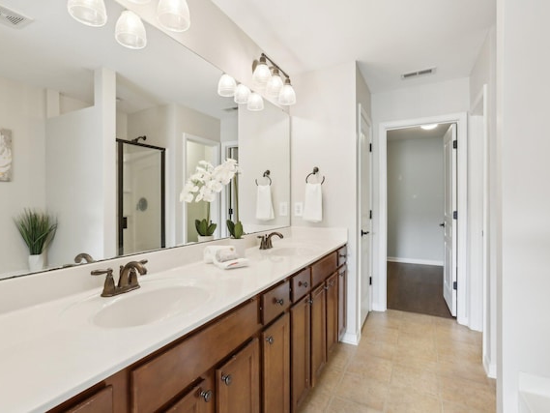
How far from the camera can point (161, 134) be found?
146cm

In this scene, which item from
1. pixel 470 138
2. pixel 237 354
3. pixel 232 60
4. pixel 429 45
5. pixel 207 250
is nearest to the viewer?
pixel 237 354

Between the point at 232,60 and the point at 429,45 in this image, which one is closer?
the point at 232,60

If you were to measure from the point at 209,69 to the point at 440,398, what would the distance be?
248 centimetres

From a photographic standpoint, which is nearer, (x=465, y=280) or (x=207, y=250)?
(x=207, y=250)

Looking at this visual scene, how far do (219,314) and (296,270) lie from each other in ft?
1.97

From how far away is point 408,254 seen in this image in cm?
557

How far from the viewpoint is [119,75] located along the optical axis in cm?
125

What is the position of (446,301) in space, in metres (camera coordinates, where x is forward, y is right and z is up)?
(3.40, 1.99, -1.11)

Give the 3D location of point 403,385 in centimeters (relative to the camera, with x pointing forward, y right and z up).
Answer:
(193, 85, -119)

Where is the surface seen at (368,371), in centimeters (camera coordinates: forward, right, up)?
(207, 67, -119)

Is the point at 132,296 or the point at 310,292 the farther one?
the point at 310,292

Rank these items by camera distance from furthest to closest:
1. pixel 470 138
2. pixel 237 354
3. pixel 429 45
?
pixel 470 138 → pixel 429 45 → pixel 237 354

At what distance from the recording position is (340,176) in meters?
2.51

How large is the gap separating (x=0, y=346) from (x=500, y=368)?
154 centimetres

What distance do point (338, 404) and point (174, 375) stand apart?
4.56 ft

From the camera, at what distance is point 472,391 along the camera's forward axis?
1.88 m

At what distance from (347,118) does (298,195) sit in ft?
2.62

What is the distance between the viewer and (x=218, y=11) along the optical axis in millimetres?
1775

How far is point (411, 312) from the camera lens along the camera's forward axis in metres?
3.14

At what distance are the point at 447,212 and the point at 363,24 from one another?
92.5 inches

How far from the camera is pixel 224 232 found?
1.89 metres

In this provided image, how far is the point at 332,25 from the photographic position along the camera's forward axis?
2.00 metres
